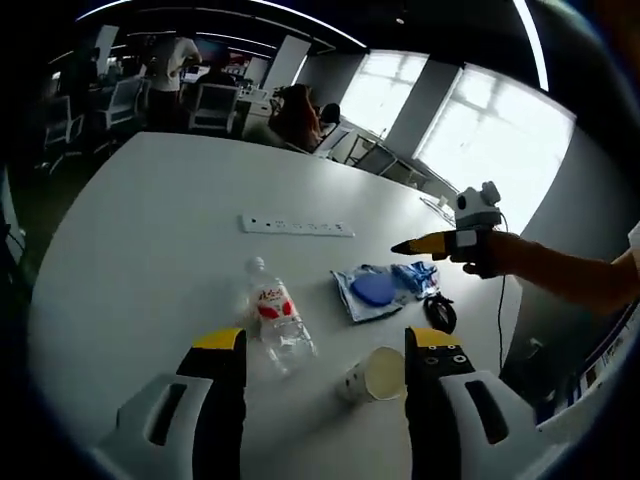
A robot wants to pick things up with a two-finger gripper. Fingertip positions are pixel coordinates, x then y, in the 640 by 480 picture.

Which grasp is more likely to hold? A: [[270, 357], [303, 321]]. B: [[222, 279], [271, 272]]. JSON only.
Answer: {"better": "A", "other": "off_balance"}

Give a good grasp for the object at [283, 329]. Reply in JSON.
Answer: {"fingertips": [[240, 316], [293, 299]]}

